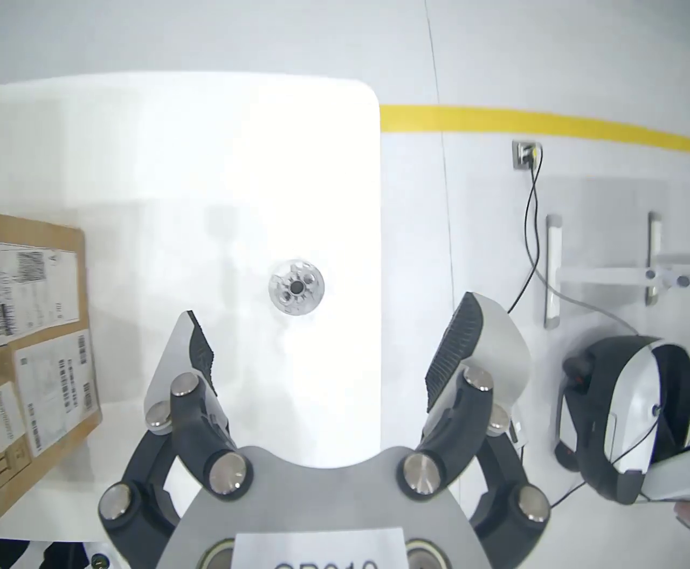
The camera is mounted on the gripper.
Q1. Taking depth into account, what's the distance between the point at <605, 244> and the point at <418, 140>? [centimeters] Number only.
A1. 100.4

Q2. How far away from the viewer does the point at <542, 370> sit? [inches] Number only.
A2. 41.5

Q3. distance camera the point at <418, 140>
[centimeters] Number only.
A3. 89.1

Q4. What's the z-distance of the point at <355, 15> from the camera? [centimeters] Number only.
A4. 83.8

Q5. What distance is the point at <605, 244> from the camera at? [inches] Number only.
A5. 43.5

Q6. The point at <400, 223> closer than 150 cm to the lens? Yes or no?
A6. Yes

